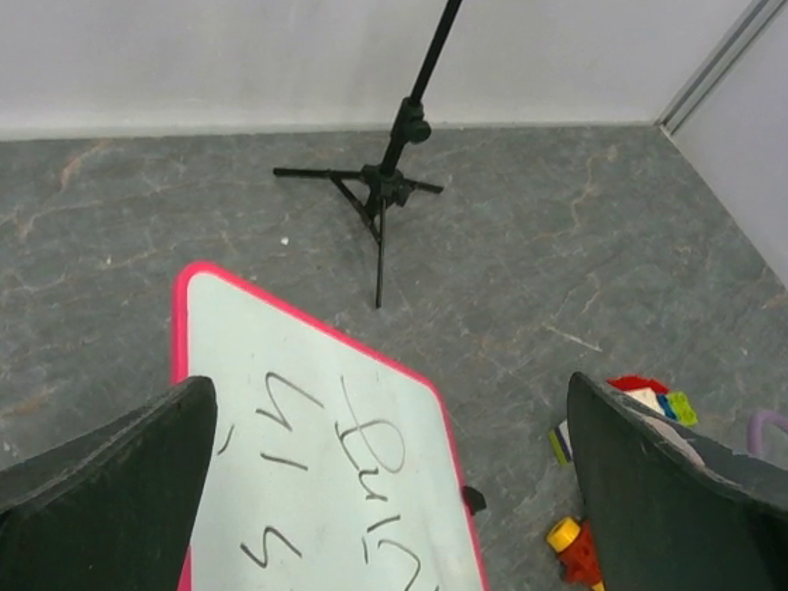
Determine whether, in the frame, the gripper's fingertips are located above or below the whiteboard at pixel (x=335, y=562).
above
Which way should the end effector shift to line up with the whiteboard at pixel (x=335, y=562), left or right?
left
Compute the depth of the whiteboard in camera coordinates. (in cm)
31.1 cm
